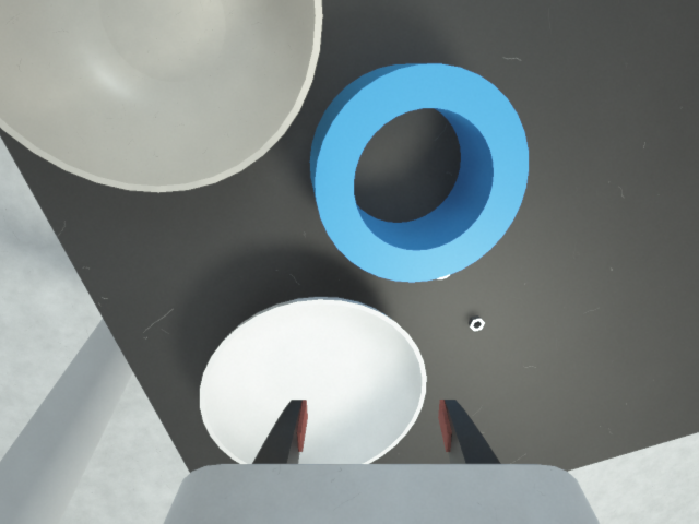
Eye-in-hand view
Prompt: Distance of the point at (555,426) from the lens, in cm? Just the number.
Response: 39.0

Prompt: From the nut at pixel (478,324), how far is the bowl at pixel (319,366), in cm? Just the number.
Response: 12.3

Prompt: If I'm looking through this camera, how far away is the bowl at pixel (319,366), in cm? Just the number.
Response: 32.3

